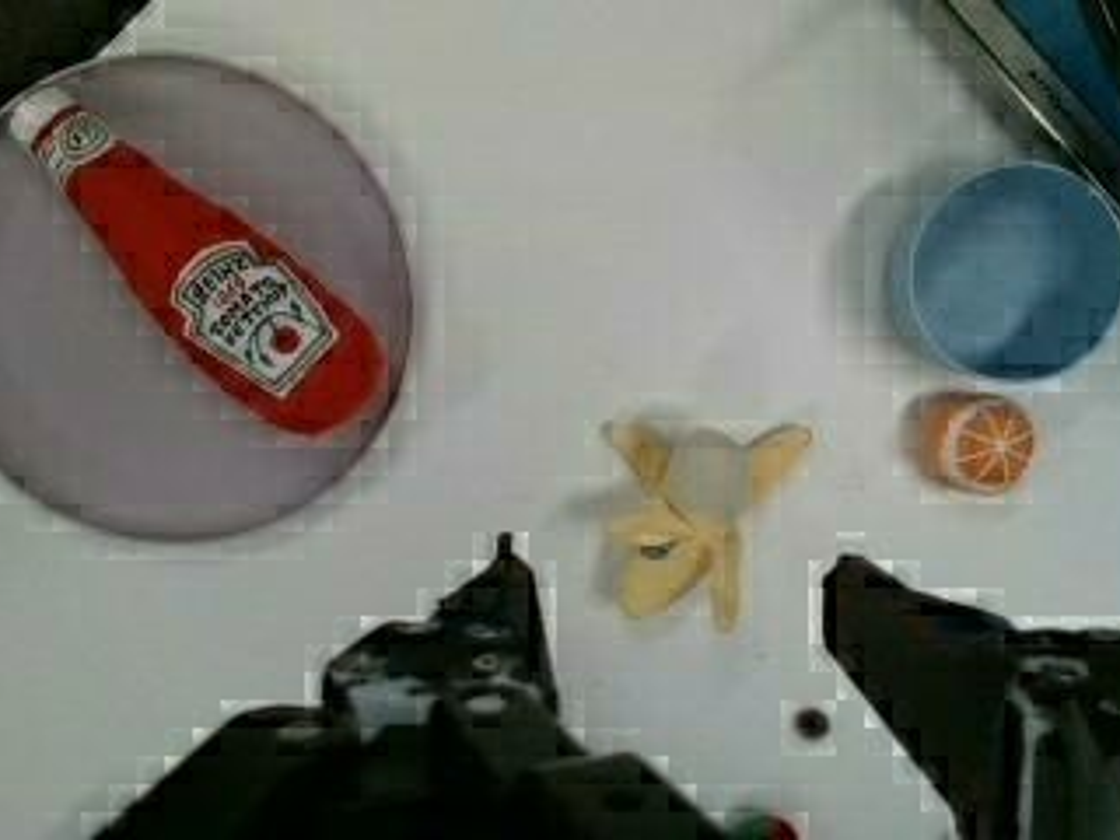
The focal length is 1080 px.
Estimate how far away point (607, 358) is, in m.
0.556
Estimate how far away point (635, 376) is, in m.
0.556
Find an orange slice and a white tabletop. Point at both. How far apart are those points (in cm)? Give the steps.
Orange slice: at (981, 439), depth ≈ 54.4 cm
White tabletop: at (505, 225), depth ≈ 55.6 cm
Difference in the image plane ≈ 26.2 cm
Depth difference = 55.6 − 54.4 = 1.2 cm
Total distance = √(difference in the image plane² + depth difference²) = √(26.2² + 1.2²) = 26.2 cm
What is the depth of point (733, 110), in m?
0.559
